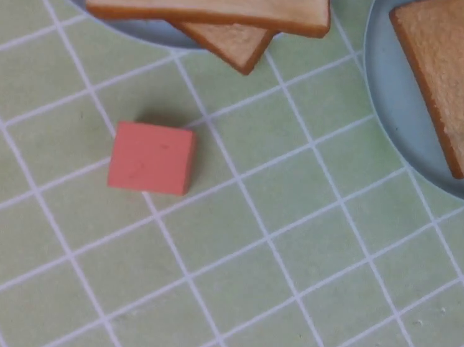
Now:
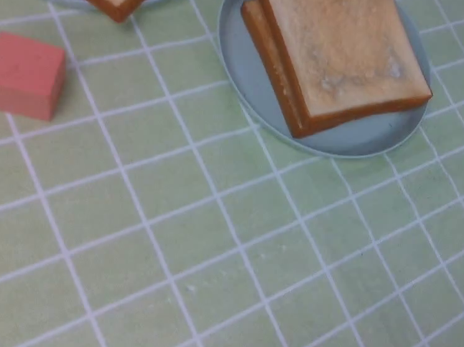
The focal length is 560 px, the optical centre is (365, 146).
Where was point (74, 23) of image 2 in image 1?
[199, 64]
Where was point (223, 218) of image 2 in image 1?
[376, 283]
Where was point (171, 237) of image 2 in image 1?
[323, 311]
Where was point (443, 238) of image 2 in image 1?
out of view
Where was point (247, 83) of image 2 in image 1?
[400, 111]
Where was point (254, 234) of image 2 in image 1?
[409, 300]
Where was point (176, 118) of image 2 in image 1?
[321, 169]
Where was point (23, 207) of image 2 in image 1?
[174, 293]
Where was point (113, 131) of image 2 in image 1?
[255, 195]
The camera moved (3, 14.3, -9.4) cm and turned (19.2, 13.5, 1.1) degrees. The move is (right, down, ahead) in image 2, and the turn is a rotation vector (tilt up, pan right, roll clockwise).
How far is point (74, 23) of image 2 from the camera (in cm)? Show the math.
Same point in image 1: (199, 64)
Lens distortion: small
Corrected for the turn = (199, 64) rotated by (-19.2, -13.5, -1.1) degrees = (38, 261)
Shift in y = 261 - 23 = 238 px
Pixels from centre = 261 - 146 = 115 px
Depth = (focal length * move down - pixels from centre * move ahead) / shift = (560 * 14.3 - 115 * (-9.4)) / 238 = (8008 - (-1081)) / 238 = 9089 / 238 = 38.2 cm
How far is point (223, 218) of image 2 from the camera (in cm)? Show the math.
Same point in image 1: (376, 283)
Lens distortion: small
Corrected for the turn = (376, 283) rotated by (-19.2, -13.5, -1.1) degrees = (237, 518)
Shift in y = 518 - 218 = 300 px
Pixels from centre = 518 - 146 = 372 px
Depth = (focal length * move down - pixels from centre * move ahead) / shift = (560 * 14.3 - 372 * (-9.4)) / 300 = (8008 - (-3496.8)) / 300 = 11504.8 / 300 = 38.3 cm
